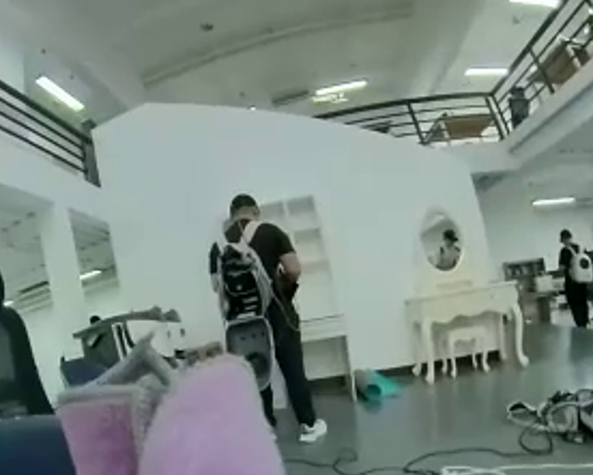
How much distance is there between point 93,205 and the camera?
304.9cm

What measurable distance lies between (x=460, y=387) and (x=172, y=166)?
10.645 feet

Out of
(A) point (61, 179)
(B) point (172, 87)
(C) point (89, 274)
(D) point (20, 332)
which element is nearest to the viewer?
(D) point (20, 332)

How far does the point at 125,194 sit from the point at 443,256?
10.566ft

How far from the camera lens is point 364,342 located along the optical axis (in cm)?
286.4

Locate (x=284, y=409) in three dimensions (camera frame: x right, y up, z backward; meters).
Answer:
(-0.039, -1.317, -2.322)

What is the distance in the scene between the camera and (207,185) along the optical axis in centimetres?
321.2

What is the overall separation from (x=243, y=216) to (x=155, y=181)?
1.71 meters

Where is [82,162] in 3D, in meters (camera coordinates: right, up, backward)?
(-2.361, 1.034, -3.381)

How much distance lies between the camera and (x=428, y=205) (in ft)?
10.64

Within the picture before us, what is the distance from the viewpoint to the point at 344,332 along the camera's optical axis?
2292 mm

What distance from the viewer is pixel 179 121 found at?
11.243 feet

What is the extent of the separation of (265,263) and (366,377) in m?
1.36

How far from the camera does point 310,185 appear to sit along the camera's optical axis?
3.18 metres

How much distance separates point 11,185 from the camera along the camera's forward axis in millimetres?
1957

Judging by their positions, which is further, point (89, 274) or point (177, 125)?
point (89, 274)

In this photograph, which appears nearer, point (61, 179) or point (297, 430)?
point (297, 430)

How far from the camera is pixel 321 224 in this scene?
9.919 feet

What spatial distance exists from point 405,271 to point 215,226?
1.77 m

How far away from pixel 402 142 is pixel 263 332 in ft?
8.24

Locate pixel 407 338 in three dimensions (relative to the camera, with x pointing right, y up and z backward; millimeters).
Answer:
(1031, -849, -2912)

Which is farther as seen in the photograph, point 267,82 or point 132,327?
point 267,82

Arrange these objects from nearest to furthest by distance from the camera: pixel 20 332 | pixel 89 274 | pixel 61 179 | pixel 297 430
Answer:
pixel 20 332, pixel 297 430, pixel 61 179, pixel 89 274
